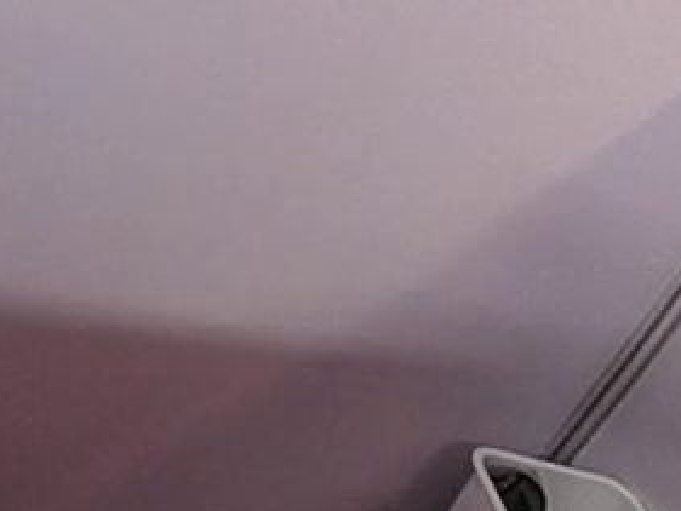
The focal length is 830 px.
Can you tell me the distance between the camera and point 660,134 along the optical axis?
2.390 ft

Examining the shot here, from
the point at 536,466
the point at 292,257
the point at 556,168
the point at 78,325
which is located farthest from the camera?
the point at 536,466

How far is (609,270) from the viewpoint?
32.05 inches

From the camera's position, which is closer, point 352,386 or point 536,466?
point 352,386

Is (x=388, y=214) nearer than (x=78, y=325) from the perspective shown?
No

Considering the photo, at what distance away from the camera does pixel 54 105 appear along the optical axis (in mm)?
417

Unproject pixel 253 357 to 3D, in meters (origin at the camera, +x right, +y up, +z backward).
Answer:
(-0.065, -0.076, -0.615)

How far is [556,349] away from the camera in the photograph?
853mm

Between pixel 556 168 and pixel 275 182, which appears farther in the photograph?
pixel 556 168

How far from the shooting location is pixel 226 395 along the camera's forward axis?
0.62 m

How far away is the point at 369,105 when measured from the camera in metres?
0.53

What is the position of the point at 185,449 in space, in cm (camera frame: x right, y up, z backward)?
(-12.2, -15.4, -63.4)

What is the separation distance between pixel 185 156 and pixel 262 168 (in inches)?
2.23

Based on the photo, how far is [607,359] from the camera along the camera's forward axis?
37.06 inches

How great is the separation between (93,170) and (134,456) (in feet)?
0.85

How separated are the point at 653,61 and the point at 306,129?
33.5 centimetres

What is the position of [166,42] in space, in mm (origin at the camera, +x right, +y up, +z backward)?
(-93, 116, -432)

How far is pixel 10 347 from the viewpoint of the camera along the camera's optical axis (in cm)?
49.0

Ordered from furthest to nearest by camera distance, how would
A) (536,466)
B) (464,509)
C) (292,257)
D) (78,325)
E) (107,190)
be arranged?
(536,466)
(464,509)
(292,257)
(78,325)
(107,190)

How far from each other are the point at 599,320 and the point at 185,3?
61.3cm

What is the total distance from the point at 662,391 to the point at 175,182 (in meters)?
0.69

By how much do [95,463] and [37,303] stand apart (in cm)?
17.0

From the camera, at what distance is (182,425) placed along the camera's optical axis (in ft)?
2.03
